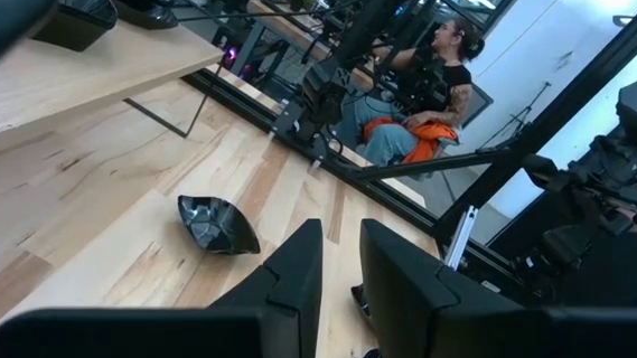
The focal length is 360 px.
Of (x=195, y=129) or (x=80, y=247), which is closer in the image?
(x=80, y=247)

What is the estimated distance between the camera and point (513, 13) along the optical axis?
11.406 feet

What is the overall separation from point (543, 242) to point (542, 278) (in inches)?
3.12

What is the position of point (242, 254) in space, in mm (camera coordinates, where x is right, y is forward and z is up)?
(-91, 433, -90)

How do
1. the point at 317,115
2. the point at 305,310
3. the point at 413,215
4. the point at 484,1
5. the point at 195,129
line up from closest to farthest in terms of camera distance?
the point at 305,310 → the point at 195,129 → the point at 317,115 → the point at 413,215 → the point at 484,1

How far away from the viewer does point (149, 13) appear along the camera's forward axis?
385 millimetres

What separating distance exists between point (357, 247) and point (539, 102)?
3.88 metres

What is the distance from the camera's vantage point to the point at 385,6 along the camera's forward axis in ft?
1.94

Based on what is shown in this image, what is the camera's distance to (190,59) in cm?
41.3

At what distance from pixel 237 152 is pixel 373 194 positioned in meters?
0.30

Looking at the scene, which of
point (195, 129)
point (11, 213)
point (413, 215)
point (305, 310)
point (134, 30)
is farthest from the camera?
point (413, 215)

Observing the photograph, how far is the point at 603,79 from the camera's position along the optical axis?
61.2 centimetres

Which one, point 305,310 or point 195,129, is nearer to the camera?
point 305,310

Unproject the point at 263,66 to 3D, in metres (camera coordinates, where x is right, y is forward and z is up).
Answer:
(-0.428, 2.805, 0.877)

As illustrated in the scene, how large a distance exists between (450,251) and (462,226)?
5.7 cm

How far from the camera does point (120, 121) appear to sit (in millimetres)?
500

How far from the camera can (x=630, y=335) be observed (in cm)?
3.6

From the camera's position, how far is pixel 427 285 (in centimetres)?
6.6

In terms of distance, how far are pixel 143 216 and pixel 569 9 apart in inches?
166.69

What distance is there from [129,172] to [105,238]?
0.11 metres

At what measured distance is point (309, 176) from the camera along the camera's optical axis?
690mm

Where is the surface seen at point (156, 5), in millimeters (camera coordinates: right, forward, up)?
(-182, 397, 195)

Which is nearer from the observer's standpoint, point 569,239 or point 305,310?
point 305,310
